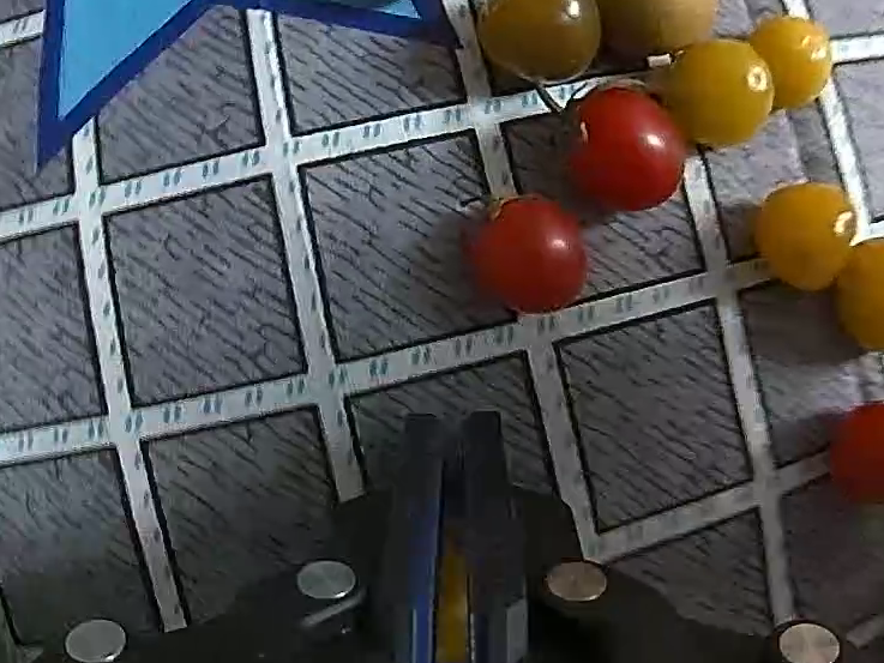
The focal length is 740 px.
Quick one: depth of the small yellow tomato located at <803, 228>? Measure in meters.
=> 0.13
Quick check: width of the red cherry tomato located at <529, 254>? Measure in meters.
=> 0.02
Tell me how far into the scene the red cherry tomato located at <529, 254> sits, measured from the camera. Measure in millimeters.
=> 120
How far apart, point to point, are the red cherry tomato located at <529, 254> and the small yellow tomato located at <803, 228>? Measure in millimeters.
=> 53
